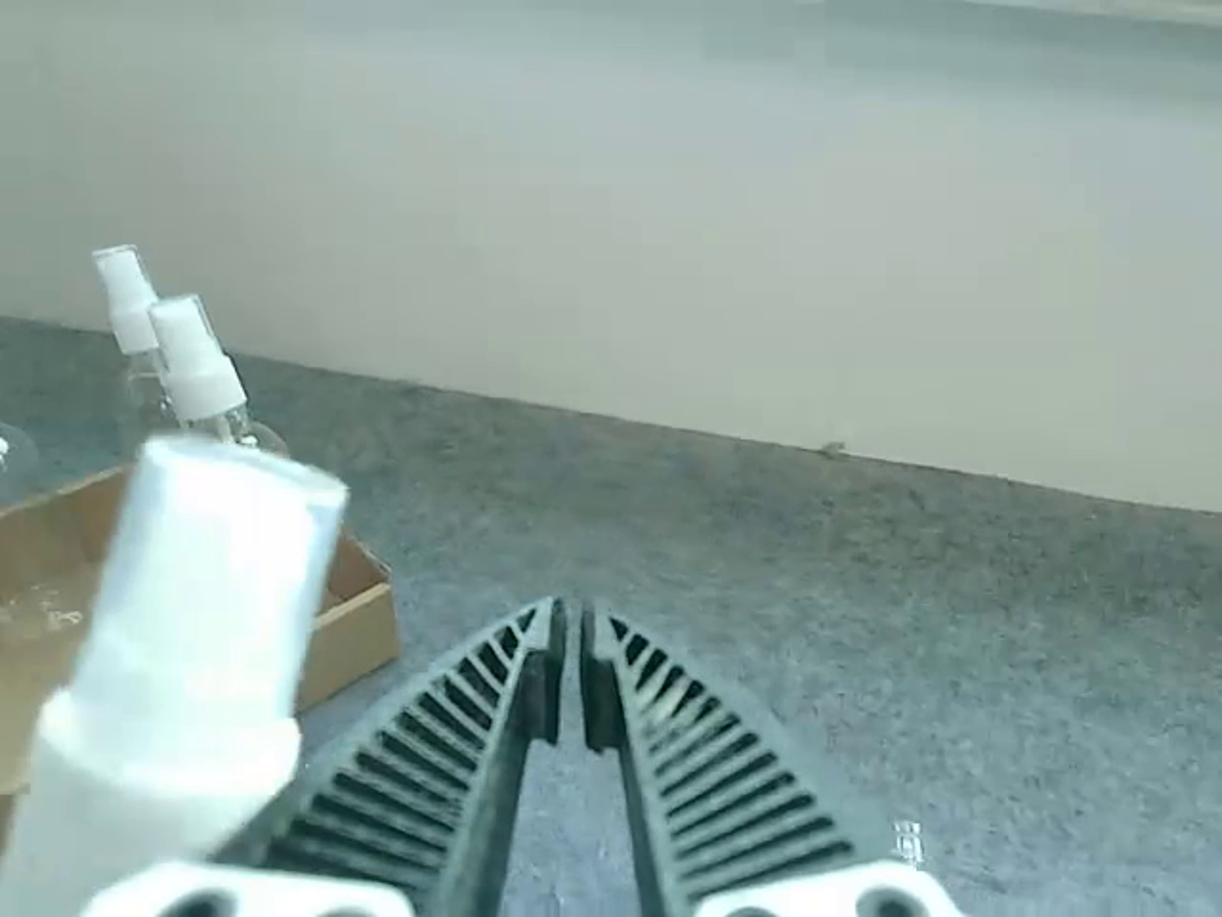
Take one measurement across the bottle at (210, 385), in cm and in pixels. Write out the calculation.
Actual size ≈ 2.4 cm
Endpoints: (175, 406), (236, 371)
Size in pixels = √((236 − 175)² + (406 − 371)²) = 70 px
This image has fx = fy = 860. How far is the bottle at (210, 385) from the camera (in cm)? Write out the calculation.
Depth = focal length × actual size / size in pixels = 860 × 2.4 / 70 = 29.5 cm
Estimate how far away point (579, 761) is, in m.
0.326
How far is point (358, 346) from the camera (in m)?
0.543
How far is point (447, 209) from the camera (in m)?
0.476
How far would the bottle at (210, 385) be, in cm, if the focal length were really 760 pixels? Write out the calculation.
Depth = focal length × actual size / size in pixels = 760 × 2.4 / 70 = 26.1 cm
